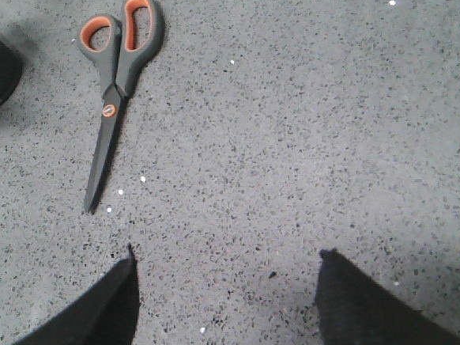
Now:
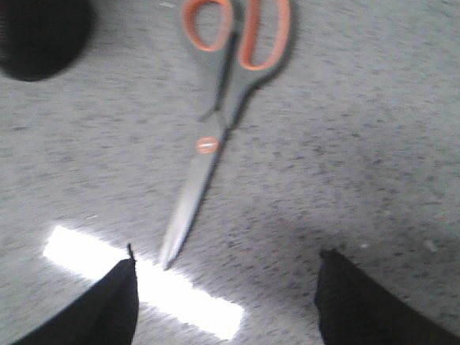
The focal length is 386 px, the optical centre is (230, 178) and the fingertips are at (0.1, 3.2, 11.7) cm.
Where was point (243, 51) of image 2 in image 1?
[126, 42]
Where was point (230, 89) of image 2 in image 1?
[121, 68]
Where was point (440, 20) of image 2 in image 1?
out of view
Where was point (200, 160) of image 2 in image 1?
[106, 122]
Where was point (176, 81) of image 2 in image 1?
[85, 82]
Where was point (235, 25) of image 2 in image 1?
[118, 31]
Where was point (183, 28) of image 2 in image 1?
[83, 44]
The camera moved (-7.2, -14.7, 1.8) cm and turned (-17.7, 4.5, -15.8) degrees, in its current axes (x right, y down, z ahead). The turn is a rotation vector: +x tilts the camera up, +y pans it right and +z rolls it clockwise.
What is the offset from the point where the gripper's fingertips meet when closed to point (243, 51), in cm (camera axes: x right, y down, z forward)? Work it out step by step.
Same point in image 1: (126, 42)
Lens distortion: small
Corrected for the turn = (126, 42) rotated by (17.7, -4.5, 15.8) degrees = (138, -154)
Parallax in y = -154 - 51 = -205 px
Pixels from centre = -154 - 178 = -332 px
Depth = (focal length · move down - pixels from centre · move ahead) / parallax = (386 · (-14.7) - (-332) · 1.8) / (-205) = (-5674.2 - (-597.6)) / (-205) = -5076.6 / (-205) = 24.8 cm
Right of the camera = (x - centre x) · depth / focal length = (243 - 230) · 24.8 / 386 = 0.8 cm
Down from the camera = (y - centre y) · depth / focal length = (51 - 178) · 24.8 / 386 = -8.2 cm
Offset = (right, down, depth) - fingertips = (0.8, -8.2, 24.8) - (0.1, 3.2, 11.7) = (0.7, -11.4, 13.1) cm
Between the fingers? no
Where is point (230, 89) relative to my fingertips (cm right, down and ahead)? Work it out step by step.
Same point in image 1: (121, 68)
Lens distortion: small
Corrected for the turn = (121, 68) rotated by (17.7, -4.5, 15.8) degrees = (126, -120)
Parallax in y = -120 - 89 = -209 px
Pixels from centre = -120 - 178 = -298 px
Depth = (focal length · move down - pixels from centre · move ahead) / parallax = (386 · (-14.7) - (-298) · 1.8) / (-209) = (-5674.2 - (-536.4)) / (-209) = -5137.8 / (-209) = 24.6 cm
Right of the camera = (x - centre x) · depth / focal length = (230 - 230) · 24.6 / 386 = 0.0 cm
Down from the camera = (y - centre y) · depth / focal length = (89 - 178) · 24.6 / 386 = -5.7 cm
Offset = (right, down, depth) - fingertips = (0.0, -5.7, 24.6) - (0.1, 3.2, 11.7) = (-0.1, -8.9, 12.9) cm
Between the fingers? no
